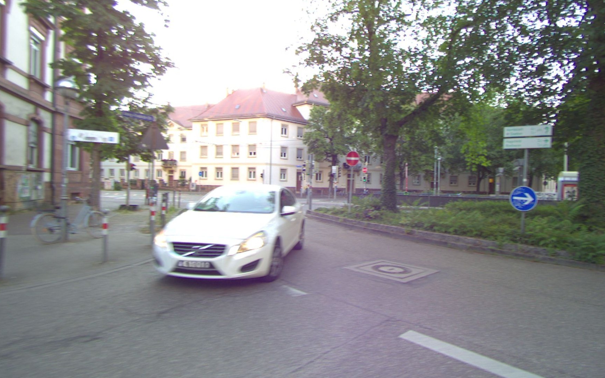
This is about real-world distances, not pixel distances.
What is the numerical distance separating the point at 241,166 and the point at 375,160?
22925mm

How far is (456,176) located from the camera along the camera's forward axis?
58425 mm

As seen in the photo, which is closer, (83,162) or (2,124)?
(2,124)

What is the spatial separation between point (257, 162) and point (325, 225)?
34.7 m

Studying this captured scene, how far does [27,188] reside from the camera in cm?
1374

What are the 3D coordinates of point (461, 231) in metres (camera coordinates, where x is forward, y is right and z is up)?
(9.37, 4.36, -1.13)

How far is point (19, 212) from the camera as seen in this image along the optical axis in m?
11.9

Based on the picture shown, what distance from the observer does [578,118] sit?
370 inches

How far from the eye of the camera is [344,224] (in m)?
13.1

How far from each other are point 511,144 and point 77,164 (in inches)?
816

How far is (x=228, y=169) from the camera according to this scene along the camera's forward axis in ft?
157

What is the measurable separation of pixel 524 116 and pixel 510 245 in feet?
13.7

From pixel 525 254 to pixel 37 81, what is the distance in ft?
64.3

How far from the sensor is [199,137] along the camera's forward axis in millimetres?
49811

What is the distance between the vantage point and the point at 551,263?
7.15 m

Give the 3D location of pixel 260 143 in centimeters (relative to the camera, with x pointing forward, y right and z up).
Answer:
(4603, -565, 582)

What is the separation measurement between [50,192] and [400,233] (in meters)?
16.4

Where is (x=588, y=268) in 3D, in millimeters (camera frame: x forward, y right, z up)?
(6768, 5651, -1511)

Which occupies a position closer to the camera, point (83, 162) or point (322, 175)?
point (83, 162)

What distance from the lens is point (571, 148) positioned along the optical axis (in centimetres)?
907

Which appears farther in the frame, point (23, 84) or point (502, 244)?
point (23, 84)

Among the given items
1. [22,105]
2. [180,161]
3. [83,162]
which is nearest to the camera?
[22,105]

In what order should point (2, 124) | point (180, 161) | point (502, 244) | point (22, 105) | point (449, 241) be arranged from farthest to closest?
1. point (180, 161)
2. point (22, 105)
3. point (2, 124)
4. point (449, 241)
5. point (502, 244)
